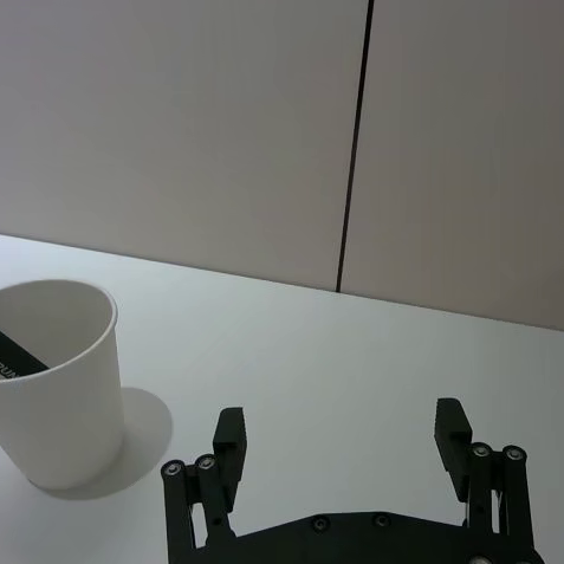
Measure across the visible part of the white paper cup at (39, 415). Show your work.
Physical span ≈ 13.0 cm
Edges: (31, 282), (44, 488)
Apparent span = √((44 − 31)² + (488 − 282)²) = 206 px
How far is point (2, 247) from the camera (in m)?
0.51
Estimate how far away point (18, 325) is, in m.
0.29
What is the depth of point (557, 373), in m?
0.42
